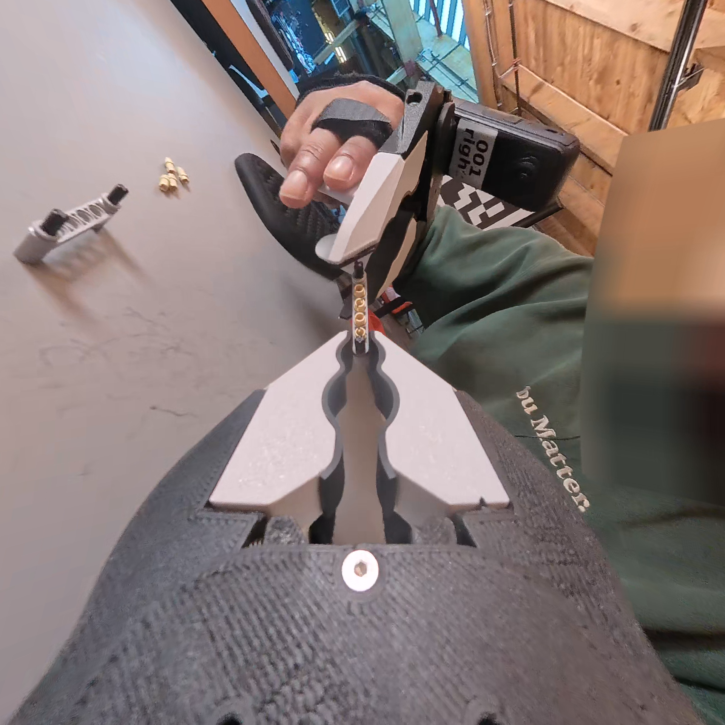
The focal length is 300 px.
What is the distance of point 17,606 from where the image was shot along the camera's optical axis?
0.235 ft

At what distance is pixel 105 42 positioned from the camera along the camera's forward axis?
22.2 cm

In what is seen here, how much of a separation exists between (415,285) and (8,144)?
394mm

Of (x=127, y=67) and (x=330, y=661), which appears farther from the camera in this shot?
(x=127, y=67)

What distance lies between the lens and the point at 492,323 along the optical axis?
0.362 meters

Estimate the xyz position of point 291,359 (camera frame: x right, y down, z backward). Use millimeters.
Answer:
(-54, -2, -232)

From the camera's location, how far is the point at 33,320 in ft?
0.336

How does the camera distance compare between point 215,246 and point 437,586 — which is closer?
point 437,586

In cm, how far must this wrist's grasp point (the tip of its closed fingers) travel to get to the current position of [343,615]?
11.9

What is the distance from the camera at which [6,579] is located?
7.2 centimetres

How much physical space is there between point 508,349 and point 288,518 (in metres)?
0.333

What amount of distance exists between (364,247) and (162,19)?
0.458 metres

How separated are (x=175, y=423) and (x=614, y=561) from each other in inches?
12.99

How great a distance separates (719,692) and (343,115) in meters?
0.436

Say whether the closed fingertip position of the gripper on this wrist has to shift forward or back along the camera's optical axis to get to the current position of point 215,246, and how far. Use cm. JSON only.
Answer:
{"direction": "forward", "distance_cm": 6.5}

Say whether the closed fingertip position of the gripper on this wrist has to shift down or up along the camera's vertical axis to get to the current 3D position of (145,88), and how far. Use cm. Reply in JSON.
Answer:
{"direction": "up", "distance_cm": 20.2}

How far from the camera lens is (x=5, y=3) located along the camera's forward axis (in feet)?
0.523

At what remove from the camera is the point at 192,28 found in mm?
431

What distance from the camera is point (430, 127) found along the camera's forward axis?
0.175 meters

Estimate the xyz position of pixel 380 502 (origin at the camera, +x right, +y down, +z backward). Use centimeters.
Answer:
(1.4, 11.0, -23.9)

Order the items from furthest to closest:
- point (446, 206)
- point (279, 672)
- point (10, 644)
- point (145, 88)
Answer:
1. point (446, 206)
2. point (145, 88)
3. point (10, 644)
4. point (279, 672)

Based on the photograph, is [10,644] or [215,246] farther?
[215,246]

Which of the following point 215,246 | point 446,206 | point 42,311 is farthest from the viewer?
point 446,206

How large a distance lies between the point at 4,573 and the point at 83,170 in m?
0.173

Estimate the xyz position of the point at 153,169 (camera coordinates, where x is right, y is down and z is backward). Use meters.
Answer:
(-0.136, -0.126, -0.198)

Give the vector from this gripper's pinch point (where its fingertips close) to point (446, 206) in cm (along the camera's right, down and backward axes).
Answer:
(11.8, -20.6, -27.8)

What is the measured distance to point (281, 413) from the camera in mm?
87
